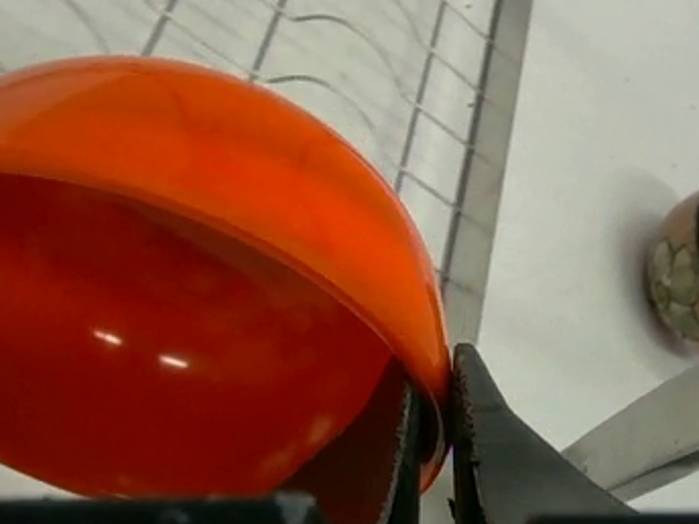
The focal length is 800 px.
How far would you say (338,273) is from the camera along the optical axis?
0.369 feet

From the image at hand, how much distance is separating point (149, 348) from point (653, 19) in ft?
2.056

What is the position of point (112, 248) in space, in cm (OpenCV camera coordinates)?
(-5.2, -0.3, 18.5)

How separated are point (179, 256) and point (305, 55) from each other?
25.5 cm

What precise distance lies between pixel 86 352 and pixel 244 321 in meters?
0.035

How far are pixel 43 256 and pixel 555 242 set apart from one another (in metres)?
0.385

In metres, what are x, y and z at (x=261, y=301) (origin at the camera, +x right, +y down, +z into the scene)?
(-0.020, 0.009, 0.191)

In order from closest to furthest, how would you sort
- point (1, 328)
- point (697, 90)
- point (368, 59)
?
point (1, 328) → point (368, 59) → point (697, 90)

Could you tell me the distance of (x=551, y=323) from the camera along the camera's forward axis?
1.585 feet

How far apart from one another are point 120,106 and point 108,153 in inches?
0.44

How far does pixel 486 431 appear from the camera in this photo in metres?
0.100

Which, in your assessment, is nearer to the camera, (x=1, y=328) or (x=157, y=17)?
(x=1, y=328)

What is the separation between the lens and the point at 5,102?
0.117 meters

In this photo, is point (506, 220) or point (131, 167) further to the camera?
point (506, 220)

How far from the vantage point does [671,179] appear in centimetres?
62.4

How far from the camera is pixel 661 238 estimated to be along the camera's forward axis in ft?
1.738

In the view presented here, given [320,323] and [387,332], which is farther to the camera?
[320,323]

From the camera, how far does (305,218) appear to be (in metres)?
0.114

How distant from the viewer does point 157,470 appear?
0.186 m

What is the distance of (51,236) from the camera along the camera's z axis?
7.00 inches

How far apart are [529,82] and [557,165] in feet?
0.200

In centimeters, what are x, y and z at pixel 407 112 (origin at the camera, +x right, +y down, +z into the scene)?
(3.4, -8.5, 45.6)

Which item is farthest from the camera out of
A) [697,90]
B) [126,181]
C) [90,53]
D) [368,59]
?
[697,90]
